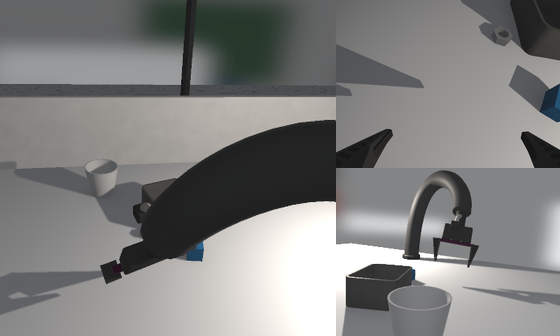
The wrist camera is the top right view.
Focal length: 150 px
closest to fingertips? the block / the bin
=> the block
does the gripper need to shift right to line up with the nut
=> yes
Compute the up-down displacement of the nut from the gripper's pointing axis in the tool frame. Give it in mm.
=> 92 millimeters up
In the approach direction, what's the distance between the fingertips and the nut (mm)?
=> 130 millimeters
